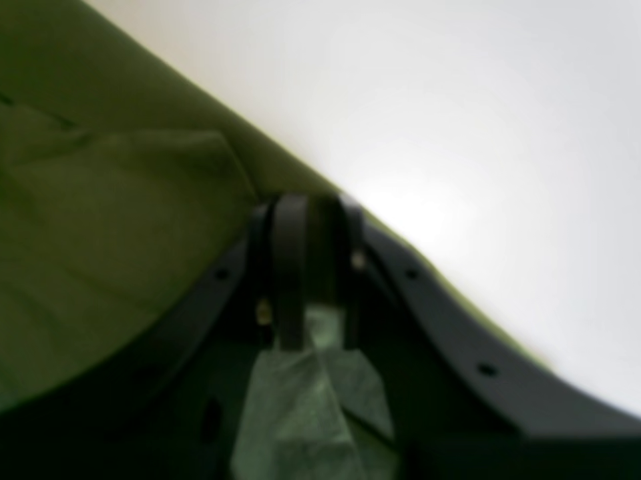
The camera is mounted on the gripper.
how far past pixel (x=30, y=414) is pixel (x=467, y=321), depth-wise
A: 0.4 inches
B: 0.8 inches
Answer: B
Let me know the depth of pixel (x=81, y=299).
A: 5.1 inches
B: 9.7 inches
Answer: A
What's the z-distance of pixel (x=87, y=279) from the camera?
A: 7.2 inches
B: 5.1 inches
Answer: B
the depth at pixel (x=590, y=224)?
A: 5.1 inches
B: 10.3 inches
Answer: A
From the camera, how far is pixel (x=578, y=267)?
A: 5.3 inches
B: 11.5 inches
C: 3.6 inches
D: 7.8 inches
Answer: A
